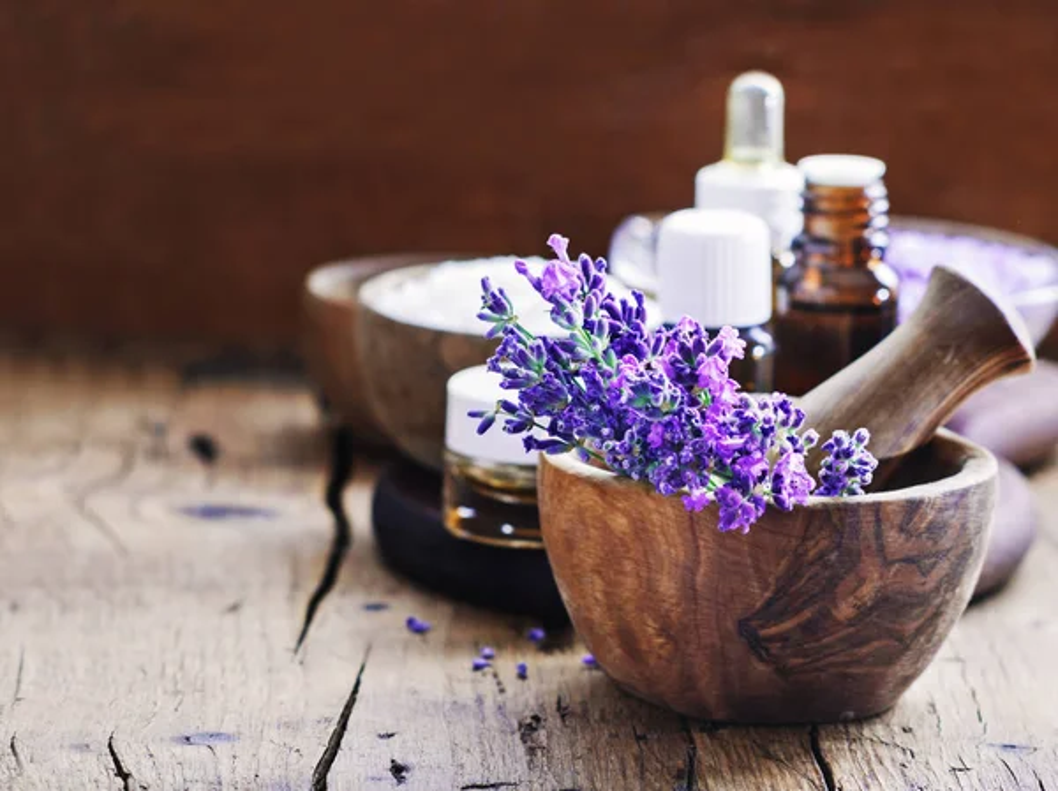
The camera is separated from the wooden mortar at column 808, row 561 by 64 cm.
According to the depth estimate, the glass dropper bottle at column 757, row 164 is 81 cm from the camera.
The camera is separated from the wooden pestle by 68 cm.
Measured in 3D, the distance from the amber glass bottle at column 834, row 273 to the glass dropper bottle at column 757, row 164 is 8 cm.
